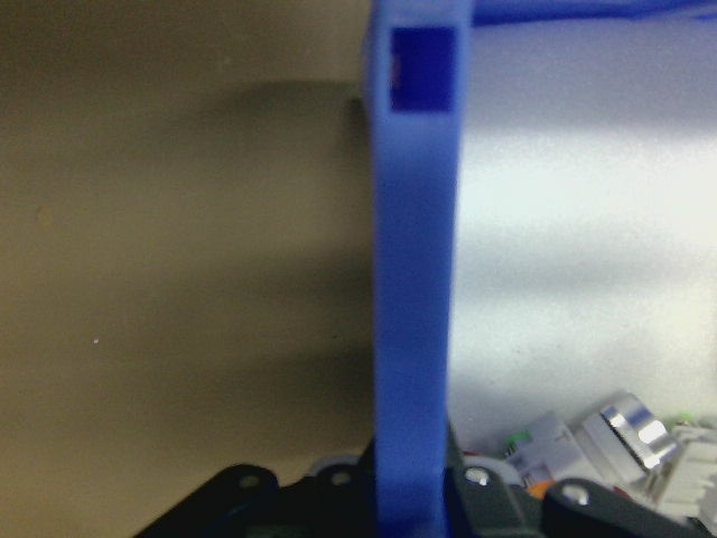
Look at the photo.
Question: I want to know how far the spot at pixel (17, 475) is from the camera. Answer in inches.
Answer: ~11.4 inches

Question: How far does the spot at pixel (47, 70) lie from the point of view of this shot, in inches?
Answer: ~8.8 inches

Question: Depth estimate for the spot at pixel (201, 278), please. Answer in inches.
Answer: ~10.3 inches

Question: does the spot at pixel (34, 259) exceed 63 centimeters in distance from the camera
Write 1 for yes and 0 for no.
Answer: 0

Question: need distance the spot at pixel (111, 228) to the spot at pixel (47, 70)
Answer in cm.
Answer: ~7.3 centimeters

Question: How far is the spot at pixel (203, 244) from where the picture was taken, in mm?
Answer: ~257 millimeters

